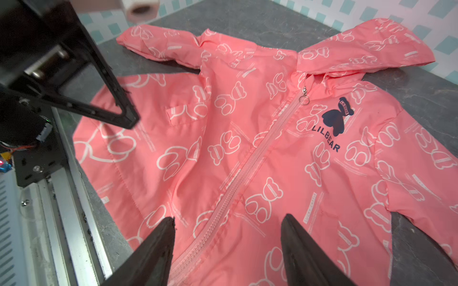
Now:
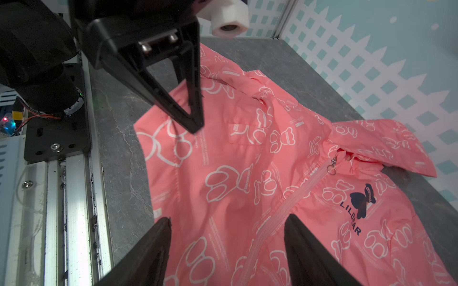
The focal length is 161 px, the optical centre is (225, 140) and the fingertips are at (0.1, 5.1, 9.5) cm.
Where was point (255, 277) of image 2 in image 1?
[227, 223]
